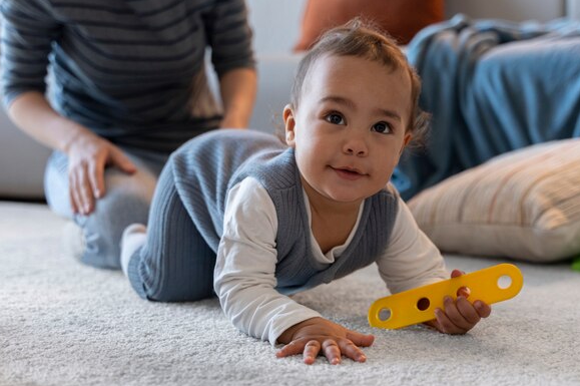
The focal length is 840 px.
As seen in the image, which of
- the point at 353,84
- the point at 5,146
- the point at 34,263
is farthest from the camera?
the point at 5,146

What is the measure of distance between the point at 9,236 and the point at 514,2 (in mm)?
1406

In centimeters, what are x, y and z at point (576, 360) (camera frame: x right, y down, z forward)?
(29, 17, 84)

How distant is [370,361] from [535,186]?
26.5 inches

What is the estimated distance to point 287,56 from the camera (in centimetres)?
216

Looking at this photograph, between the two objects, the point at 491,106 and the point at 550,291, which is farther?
the point at 491,106

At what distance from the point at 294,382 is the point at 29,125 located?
0.86m

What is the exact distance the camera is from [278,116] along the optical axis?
3.83 ft

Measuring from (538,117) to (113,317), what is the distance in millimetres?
1046

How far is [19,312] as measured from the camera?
102cm

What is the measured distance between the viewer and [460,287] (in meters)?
0.93

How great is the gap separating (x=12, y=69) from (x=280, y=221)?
0.74 meters

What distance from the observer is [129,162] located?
1417mm

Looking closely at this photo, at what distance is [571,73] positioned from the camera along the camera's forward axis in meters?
1.66

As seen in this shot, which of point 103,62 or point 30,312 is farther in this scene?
point 103,62

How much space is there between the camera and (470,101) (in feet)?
5.84

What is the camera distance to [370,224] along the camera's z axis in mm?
987

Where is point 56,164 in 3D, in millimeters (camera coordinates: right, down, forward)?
(-418, -50, 1512)

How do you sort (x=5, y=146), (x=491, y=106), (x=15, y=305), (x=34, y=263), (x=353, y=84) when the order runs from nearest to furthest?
1. (x=353, y=84)
2. (x=15, y=305)
3. (x=34, y=263)
4. (x=491, y=106)
5. (x=5, y=146)

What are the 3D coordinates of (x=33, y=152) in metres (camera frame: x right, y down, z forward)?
(-0.66, -0.10, 2.16)

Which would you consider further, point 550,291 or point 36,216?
point 36,216

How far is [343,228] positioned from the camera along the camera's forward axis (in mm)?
980

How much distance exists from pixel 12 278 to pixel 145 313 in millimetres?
319
